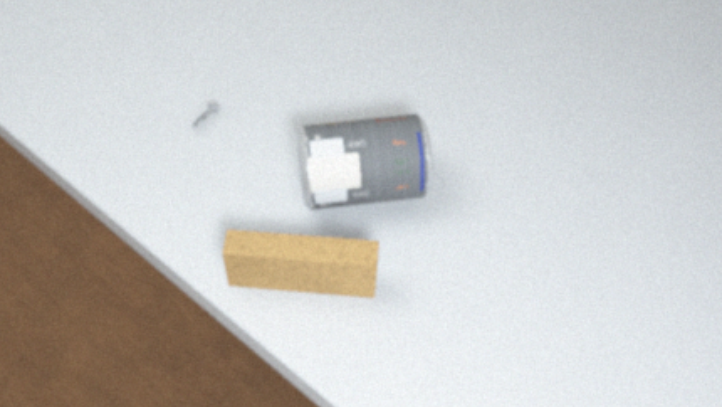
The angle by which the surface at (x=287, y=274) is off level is 90 degrees.
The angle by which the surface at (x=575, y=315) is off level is 0 degrees.
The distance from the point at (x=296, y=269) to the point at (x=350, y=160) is 10.4 centimeters.
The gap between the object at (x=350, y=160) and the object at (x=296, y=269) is 4.6 centimeters.
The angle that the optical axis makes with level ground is 53 degrees.
